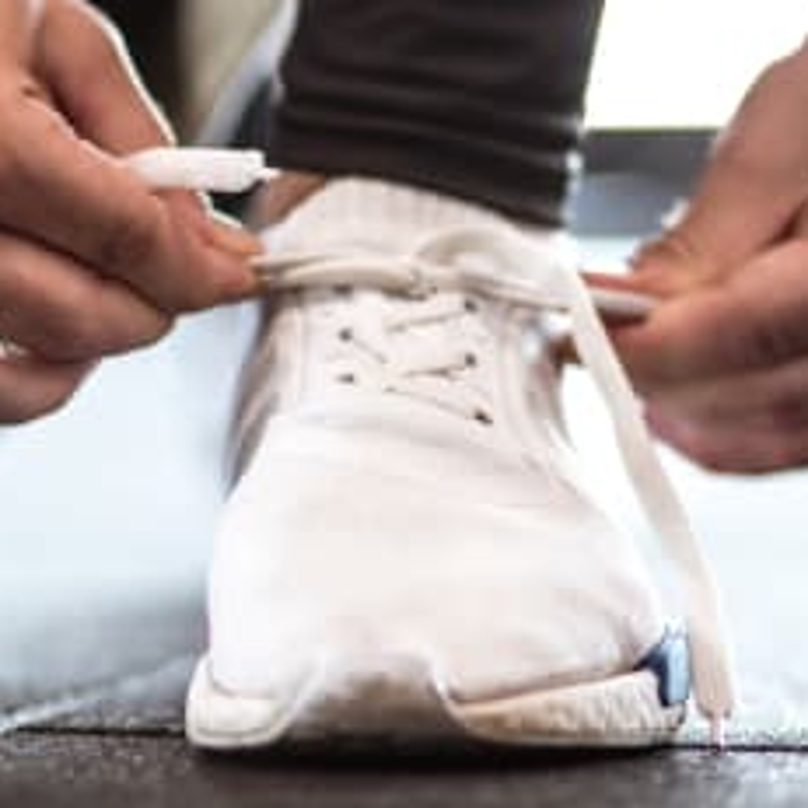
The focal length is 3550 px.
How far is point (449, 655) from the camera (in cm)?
74.9
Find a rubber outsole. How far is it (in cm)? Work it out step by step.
Position in the image: (431, 715)
Edge pixels: (187, 715), (687, 711)
Size in the image = √((687 - 187)² + (715 - 711)²) = 500 px
True size ≈ 10.6 cm
Distance from the camera = focal length · true size / size in the image = 3550 · 10.6 / 500 = 75.3 cm
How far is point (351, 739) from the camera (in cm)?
75.5
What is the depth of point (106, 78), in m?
0.81
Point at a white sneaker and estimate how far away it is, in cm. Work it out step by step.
Position in the image: (438, 501)
Edge pixels: (348, 180), (501, 739)
Size in the image = √((501 - 348)² + (739 - 180)²) = 580 px
True size ≈ 12.9 cm
Distance from the camera = focal length · true size / size in the image = 3550 · 12.9 / 580 = 79.0 cm
